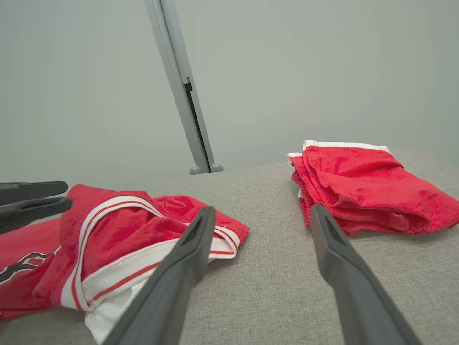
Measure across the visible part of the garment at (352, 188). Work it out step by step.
Actual size ≈ 15.2 cm
Edge pixels: (299, 186), (446, 194)
Size in pixels = √((446 - 299)² + (194 - 186)²) = 147 px
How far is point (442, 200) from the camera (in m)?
0.228
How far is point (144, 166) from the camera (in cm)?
76.3
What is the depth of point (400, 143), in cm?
76.0
